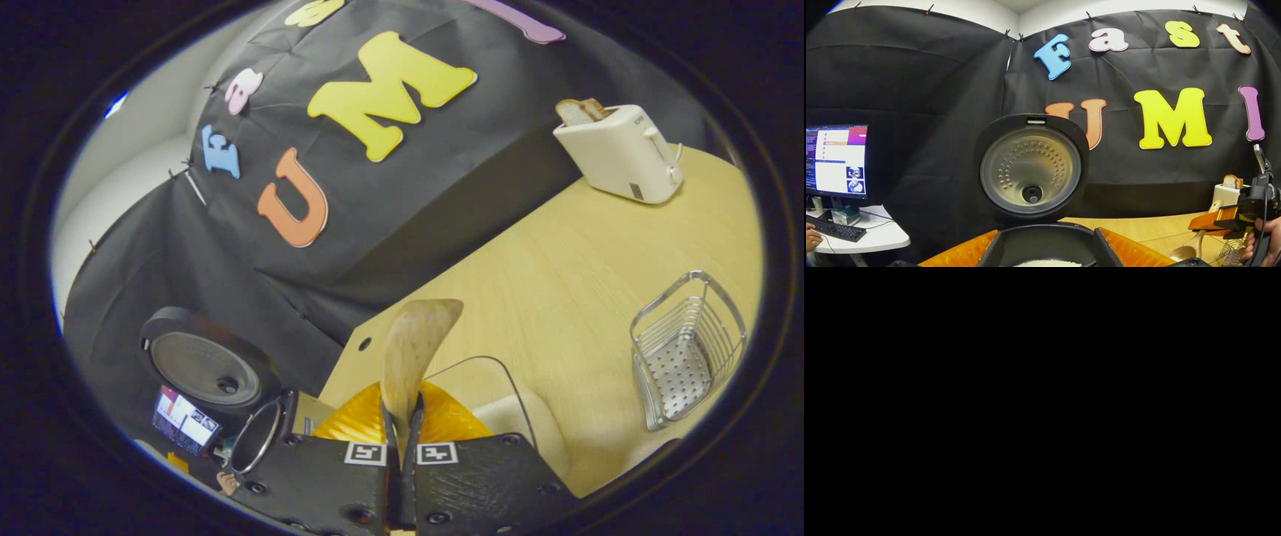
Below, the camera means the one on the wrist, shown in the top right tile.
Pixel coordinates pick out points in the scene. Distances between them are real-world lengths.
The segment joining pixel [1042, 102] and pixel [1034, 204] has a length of 731 mm.
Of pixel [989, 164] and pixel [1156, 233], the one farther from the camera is pixel [1156, 233].
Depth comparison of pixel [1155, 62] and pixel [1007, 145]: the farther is pixel [1155, 62].
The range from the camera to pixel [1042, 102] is 981 mm.
